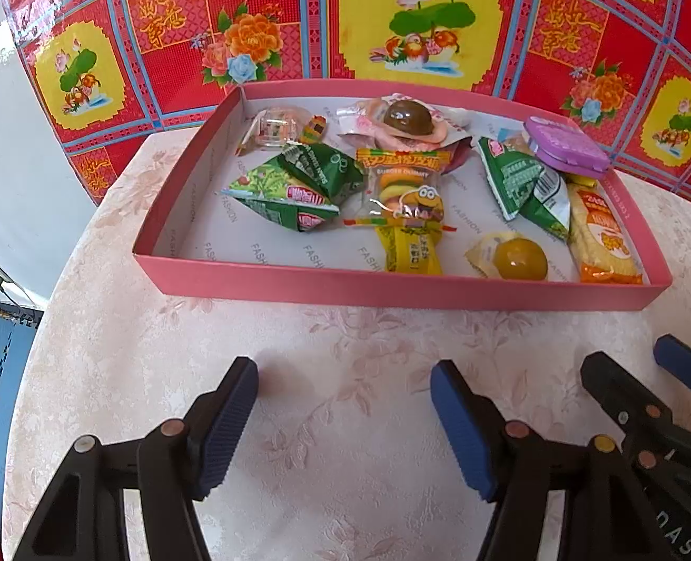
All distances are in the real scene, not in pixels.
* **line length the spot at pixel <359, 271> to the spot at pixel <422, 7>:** 18.8 centimetres
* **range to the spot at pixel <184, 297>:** 13.9 centimetres
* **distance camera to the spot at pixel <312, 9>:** 15.7 centimetres
